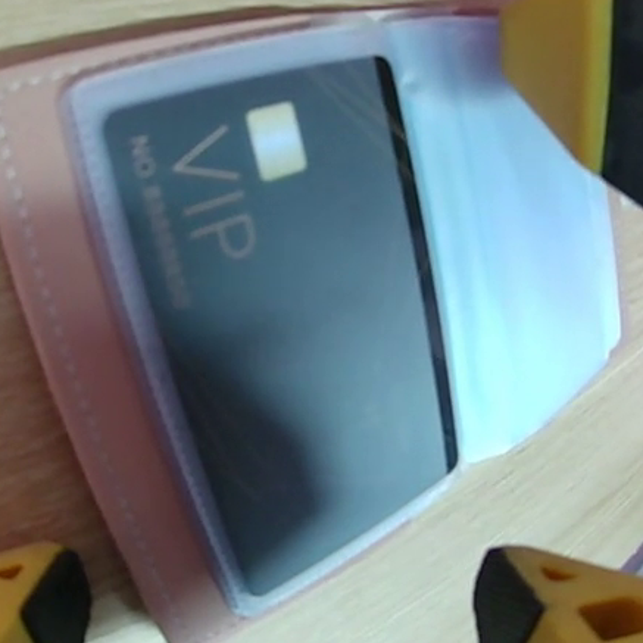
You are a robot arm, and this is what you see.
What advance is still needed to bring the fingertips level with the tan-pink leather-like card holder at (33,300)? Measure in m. That'd be 0.015 meters.
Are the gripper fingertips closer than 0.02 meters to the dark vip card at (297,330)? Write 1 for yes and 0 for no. 0
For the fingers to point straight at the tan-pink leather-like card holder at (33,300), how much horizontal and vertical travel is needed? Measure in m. Move 0.036 meters to the left and 0.043 meters up to align with the tan-pink leather-like card holder at (33,300).
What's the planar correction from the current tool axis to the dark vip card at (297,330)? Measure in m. Aligning the claw with the dark vip card at (297,330) in the tool frame takes 0.002 meters to the right and 0.030 meters up.
